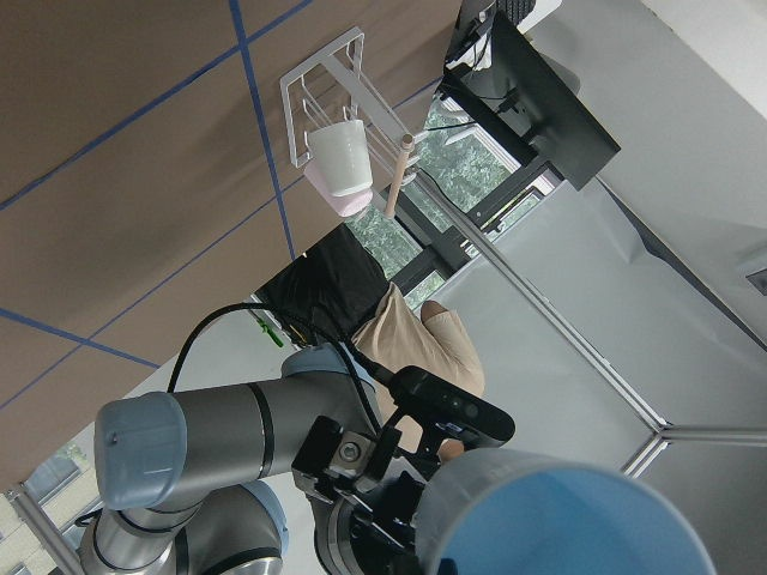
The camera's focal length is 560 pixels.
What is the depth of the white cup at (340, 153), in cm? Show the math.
Real size ≈ 8.6 cm
Edges: (334, 125), (349, 194)
Apparent size = √((349 − 334)² + (194 − 125)²) = 71 px
Distance from the camera = focal length × real size ÷ apparent size = 560 × 8.6 ÷ 71 = 67.8 cm
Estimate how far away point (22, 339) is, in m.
0.743
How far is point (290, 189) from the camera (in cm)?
100.3
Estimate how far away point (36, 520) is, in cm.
117.4
